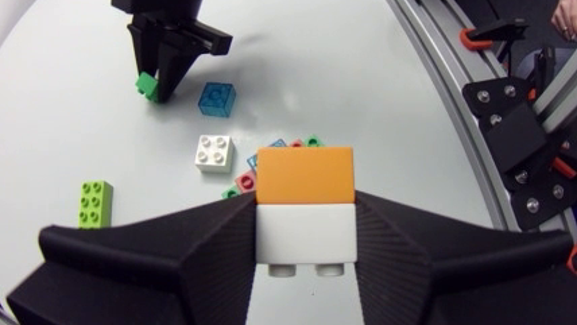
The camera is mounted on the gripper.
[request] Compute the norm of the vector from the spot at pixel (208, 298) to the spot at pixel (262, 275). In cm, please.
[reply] 21.7
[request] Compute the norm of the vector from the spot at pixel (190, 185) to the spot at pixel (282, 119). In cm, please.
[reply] 11.6
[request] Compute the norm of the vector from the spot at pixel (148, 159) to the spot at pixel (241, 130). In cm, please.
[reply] 10.8
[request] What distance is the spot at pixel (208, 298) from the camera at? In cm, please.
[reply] 5.1
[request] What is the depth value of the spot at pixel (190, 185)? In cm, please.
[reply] 29.3
